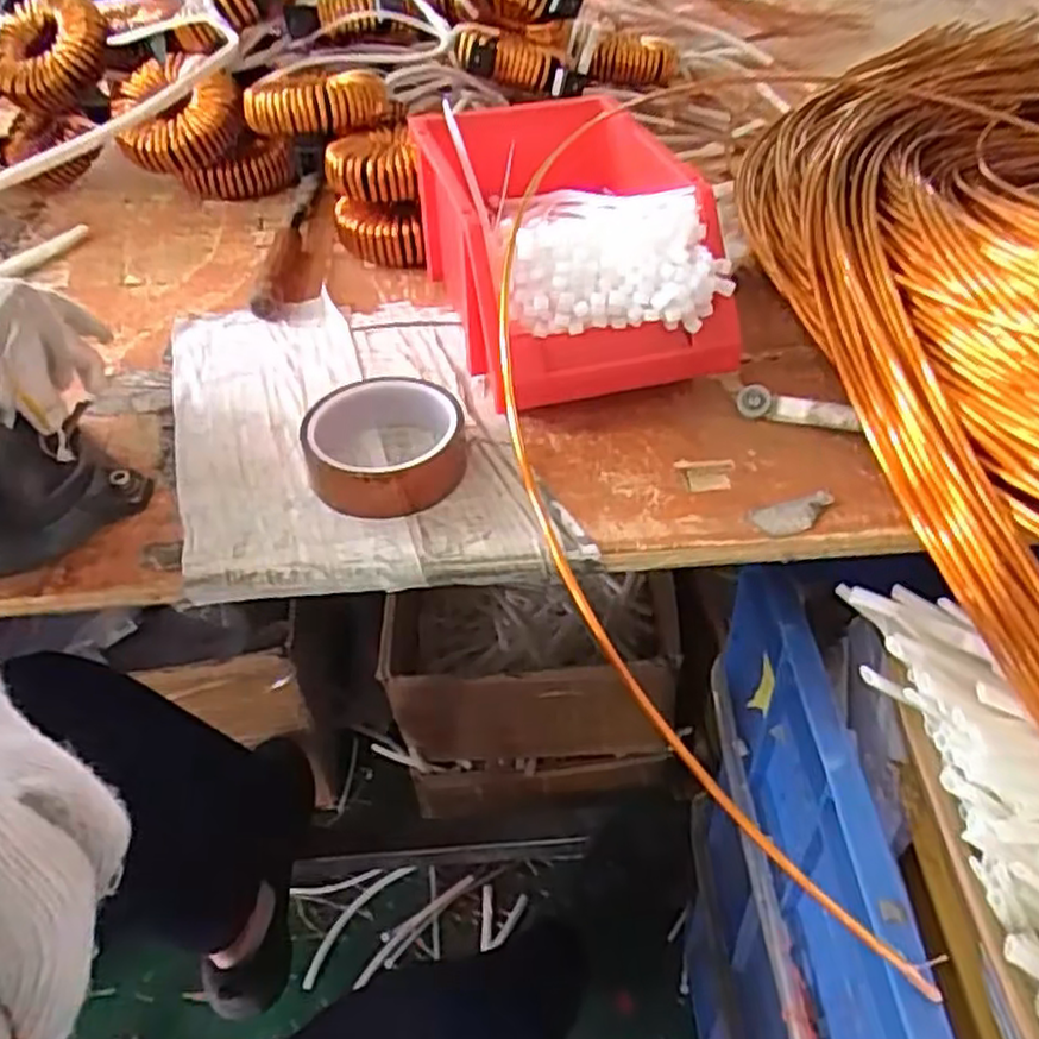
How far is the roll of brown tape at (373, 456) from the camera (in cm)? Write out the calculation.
Endpoints: (301, 448), (467, 448)
Actual size ~ 9.6 cm
Apparent size = 467 - 301 = 166 px
Focal length ~ 880 px
Depth = focal length * actual size / apparent size = 880 * 9.6 / 166 = 50.9 cm
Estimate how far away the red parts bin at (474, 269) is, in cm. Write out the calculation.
Endpoints: (546, 101), (602, 396)
Actual size ~ 20.2 cm
Apparent size = sqrt((602 - 546)**2 + (396 - 101)**2) = 300 px
Depth = focal length * actual size / apparent size = 880 * 20.2 / 300 = 59.3 cm
